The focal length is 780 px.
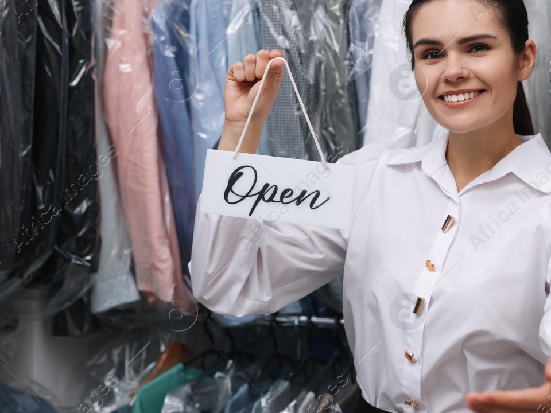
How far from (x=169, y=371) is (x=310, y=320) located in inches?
13.3

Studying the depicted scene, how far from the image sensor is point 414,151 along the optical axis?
126cm

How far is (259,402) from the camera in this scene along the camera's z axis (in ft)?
5.05

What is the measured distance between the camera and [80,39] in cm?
161

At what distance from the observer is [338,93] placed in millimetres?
1536

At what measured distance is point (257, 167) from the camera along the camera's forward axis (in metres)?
1.04

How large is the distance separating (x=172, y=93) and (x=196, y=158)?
0.49 feet

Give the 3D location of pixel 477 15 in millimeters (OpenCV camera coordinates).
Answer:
(291, -275, 1122)

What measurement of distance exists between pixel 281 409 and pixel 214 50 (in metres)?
0.75

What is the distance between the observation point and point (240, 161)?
1030 millimetres

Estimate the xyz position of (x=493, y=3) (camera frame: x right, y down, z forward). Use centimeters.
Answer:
(32, -30, 113)

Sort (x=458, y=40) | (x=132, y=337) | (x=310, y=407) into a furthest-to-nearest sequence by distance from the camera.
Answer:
(x=132, y=337), (x=310, y=407), (x=458, y=40)

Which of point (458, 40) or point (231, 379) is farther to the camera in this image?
point (231, 379)

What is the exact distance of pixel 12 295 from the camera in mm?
1793

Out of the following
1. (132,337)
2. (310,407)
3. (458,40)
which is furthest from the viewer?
(132,337)

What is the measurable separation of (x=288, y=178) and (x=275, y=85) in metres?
0.17

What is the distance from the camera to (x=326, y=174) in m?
1.04

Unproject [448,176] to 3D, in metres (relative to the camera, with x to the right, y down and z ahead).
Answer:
(0.26, -0.05, 1.19)

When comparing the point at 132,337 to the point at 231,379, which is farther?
the point at 132,337

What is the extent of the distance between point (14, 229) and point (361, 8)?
79cm

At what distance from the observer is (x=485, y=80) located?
111cm

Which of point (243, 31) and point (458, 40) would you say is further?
point (243, 31)

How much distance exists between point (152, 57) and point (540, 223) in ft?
3.11
